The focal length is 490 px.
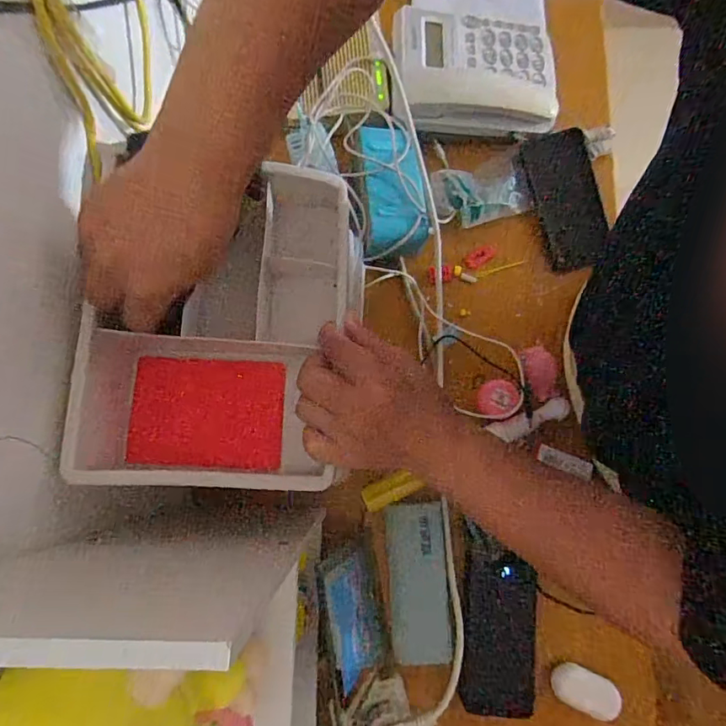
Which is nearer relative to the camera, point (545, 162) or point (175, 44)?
point (175, 44)

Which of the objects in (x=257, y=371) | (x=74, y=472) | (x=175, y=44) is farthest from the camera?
(x=175, y=44)

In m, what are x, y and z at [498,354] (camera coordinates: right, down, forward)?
(0.157, -0.009, 0.568)

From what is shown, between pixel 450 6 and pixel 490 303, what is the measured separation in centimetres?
39.7

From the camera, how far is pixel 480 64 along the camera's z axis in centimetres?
61.3

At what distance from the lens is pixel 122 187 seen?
0.285 m

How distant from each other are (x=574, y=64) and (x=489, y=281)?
25.9 centimetres

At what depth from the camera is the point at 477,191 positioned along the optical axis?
599 millimetres

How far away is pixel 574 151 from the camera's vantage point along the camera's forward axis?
24.21 inches

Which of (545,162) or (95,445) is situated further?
(545,162)

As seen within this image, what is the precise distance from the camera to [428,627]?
52.7 centimetres

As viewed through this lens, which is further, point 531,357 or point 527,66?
point 527,66

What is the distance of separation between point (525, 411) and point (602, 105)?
1.282 ft

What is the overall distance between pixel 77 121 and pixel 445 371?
41.1 centimetres

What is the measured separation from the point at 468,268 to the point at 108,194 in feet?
1.391

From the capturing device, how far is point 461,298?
0.599 metres

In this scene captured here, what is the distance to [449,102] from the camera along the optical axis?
578 millimetres

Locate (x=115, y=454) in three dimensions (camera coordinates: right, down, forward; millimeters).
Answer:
(-159, 59, 315)

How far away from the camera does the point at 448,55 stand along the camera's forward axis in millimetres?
617

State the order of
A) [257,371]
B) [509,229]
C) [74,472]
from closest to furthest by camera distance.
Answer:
[74,472] → [257,371] → [509,229]

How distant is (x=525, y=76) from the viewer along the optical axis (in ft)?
2.032

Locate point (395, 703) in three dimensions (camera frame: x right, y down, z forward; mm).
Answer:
(32, 339, 487)

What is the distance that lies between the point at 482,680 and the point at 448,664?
3.6 cm
